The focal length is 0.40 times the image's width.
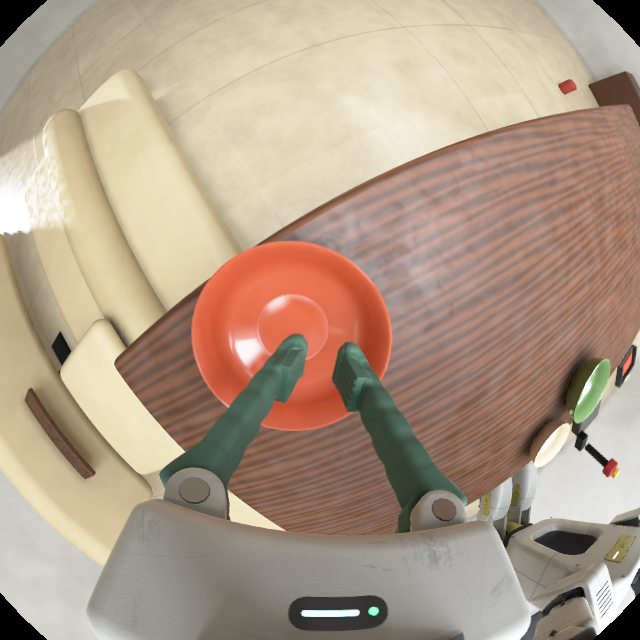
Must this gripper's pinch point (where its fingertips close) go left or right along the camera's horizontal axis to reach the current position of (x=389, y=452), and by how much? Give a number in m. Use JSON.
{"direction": "right", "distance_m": 0.031}

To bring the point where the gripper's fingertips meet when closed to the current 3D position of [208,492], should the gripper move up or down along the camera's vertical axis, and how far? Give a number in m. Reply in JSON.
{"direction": "down", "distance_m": 0.021}

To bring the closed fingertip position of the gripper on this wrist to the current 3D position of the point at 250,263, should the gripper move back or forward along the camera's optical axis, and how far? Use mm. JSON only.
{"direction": "forward", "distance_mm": 43}

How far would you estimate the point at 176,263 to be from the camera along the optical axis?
0.74 meters

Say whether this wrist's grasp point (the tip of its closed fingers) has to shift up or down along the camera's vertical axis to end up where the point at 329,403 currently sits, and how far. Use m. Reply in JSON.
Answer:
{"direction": "down", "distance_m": 0.061}

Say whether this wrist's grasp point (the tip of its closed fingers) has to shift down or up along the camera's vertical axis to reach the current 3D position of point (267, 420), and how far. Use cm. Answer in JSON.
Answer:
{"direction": "down", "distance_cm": 7.7}

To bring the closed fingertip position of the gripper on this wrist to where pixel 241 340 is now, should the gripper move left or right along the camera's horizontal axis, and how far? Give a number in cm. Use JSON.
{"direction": "left", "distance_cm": 8.6}

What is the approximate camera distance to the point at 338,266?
8.57 inches

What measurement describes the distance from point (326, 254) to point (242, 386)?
0.16m

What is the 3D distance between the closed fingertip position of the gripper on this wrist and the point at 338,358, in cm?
1.5

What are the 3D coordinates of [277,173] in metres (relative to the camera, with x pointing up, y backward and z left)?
(0.604, -0.916, 0.175)

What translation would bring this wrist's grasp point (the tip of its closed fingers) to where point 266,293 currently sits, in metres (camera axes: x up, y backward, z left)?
(0.055, -0.084, 0.056)

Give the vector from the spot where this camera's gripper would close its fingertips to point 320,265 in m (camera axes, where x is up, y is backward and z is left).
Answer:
(0.079, -0.061, 0.000)

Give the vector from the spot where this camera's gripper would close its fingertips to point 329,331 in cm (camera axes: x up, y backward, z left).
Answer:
(1.5, -10.2, -1.0)

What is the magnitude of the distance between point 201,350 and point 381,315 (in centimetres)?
17.1

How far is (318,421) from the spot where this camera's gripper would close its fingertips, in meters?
0.10

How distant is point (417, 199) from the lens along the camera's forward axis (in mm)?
248

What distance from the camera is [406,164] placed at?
24.0 centimetres

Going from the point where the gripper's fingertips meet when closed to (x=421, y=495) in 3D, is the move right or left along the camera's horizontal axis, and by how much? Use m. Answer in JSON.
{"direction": "right", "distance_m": 0.036}

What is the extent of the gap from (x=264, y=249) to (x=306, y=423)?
0.572 feet
